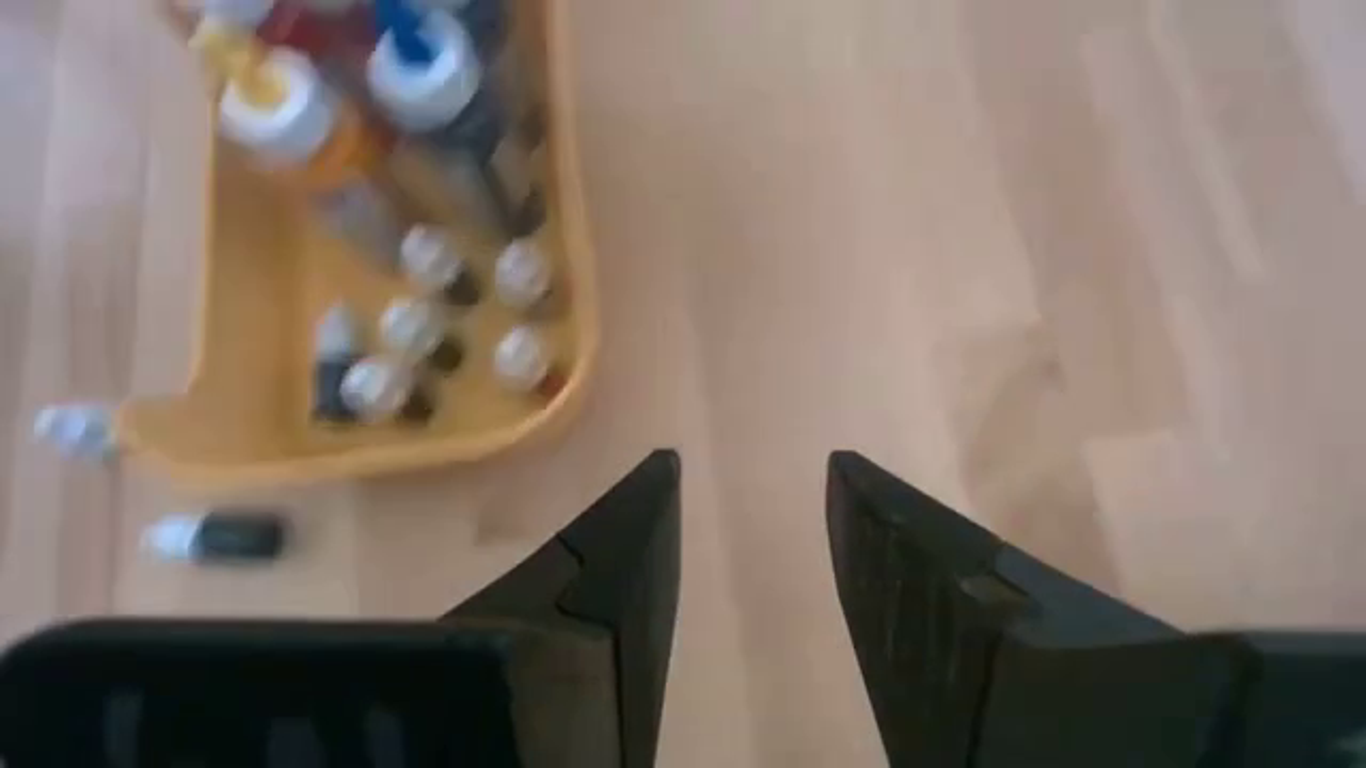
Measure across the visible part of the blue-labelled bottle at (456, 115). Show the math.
Actual size ≈ 3.0 cm
Opposite edges: (410, 140), (495, 95)
Size in pixels = sqrt((495 - 410)^2 + (140 - 95)^2) = 96 px
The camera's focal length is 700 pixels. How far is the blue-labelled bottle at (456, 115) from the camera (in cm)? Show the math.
Depth = focal length * actual size / size in pixels = 700 * 3.0 / 96 = 21.9 cm
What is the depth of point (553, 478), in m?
0.270
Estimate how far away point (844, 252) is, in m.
0.292
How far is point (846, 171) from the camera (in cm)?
30.2
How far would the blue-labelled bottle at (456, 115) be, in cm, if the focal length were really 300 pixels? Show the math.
Depth = focal length * actual size / size in pixels = 300 * 3.0 / 96 = 9.4 cm
